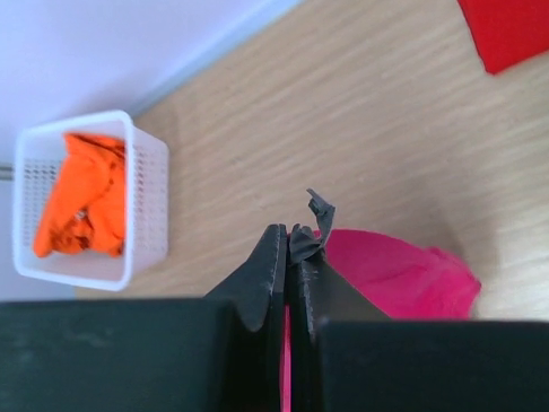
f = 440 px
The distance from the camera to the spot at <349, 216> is 0.546 m.
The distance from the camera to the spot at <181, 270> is 0.724 m.
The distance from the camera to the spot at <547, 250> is 0.417 m.
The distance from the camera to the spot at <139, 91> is 0.773 m.
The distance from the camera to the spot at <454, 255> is 0.469 m.
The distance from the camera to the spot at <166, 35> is 0.641 m.
